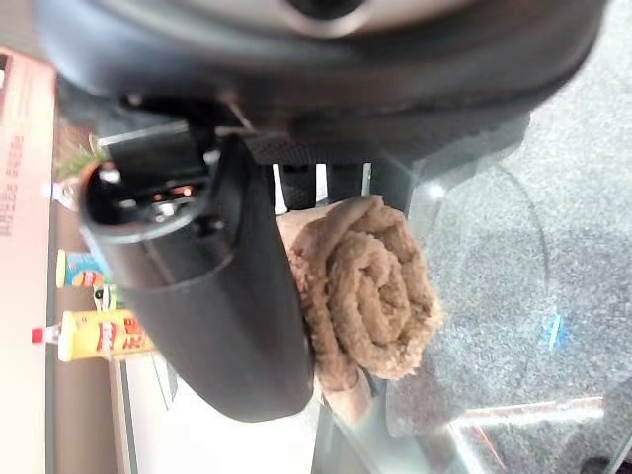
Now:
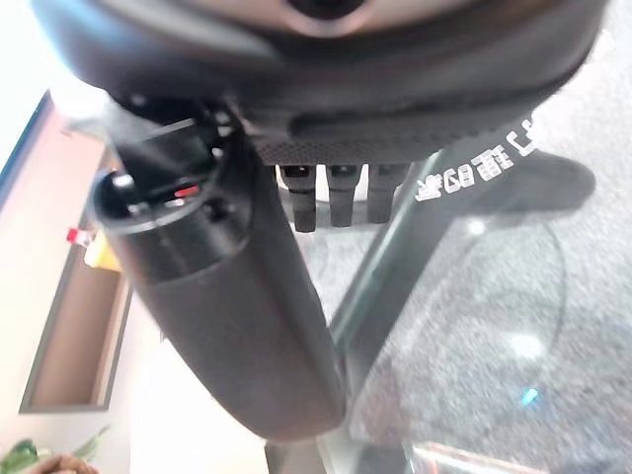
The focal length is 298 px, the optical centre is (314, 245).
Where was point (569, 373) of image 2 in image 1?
[572, 297]
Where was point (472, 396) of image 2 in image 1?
[492, 352]
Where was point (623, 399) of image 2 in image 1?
[630, 303]
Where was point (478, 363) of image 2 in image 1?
[486, 318]
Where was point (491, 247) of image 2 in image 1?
[456, 203]
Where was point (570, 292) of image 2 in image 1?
[543, 220]
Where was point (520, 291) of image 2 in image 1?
[498, 235]
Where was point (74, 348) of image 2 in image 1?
[84, 453]
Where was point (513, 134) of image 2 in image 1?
hidden
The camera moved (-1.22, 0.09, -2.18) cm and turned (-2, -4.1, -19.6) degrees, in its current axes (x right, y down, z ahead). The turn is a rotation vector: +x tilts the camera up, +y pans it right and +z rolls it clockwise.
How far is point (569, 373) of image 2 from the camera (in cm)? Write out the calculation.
Same point in image 1: (572, 297)
Lens distortion: small
With the camera's turn undone = (572, 297) rotated by (2, 4.1, 19.6) degrees = (575, 381)
Shift in y = 381 - 373 = 8 px, too small to triangulate
Depth by eye ≈ 45.7 cm
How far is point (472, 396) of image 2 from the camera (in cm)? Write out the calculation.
Same point in image 1: (492, 352)
Lens distortion: small
With the camera's turn undone = (492, 352) rotated by (2, 4.1, 19.6) degrees = (472, 403)
Shift in y = 403 - 396 = 7 px, too small to triangulate
Depth by eye ≈ 52.7 cm
